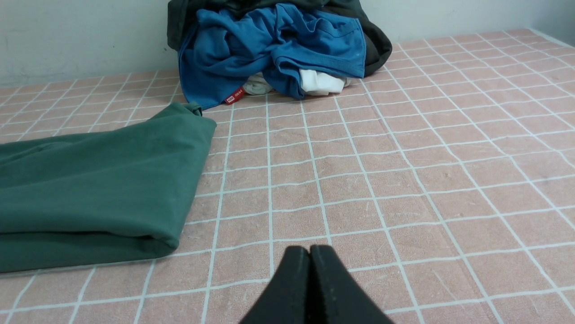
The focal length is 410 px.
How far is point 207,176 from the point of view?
428 mm

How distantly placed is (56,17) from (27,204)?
480 millimetres

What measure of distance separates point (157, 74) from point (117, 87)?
72mm

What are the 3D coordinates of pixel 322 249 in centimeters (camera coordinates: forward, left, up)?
(11.1, -0.7, -2.2)

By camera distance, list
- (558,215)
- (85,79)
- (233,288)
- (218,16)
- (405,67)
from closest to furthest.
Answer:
1. (233,288)
2. (558,215)
3. (218,16)
4. (405,67)
5. (85,79)

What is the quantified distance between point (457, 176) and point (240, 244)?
214 millimetres

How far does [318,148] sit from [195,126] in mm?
138

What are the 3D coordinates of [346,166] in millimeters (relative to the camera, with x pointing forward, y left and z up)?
(421, -52, 3)

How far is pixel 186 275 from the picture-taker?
31.4 centimetres

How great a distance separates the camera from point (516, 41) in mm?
700

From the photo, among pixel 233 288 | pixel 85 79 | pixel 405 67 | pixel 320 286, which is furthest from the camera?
pixel 85 79

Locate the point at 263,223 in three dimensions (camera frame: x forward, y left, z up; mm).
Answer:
(356, 28, -48)

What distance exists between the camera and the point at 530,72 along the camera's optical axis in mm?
584

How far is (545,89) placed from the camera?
53.4 centimetres

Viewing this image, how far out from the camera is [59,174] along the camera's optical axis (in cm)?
39.0

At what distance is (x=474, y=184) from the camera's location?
0.378 m

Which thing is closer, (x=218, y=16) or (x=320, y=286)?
(x=320, y=286)

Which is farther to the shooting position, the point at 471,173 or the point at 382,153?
the point at 382,153

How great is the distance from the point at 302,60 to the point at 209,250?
31.5 cm

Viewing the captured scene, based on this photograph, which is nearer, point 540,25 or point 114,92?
point 114,92

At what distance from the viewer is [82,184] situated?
365 mm

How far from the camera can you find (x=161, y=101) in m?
0.612

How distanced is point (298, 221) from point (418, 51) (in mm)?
474
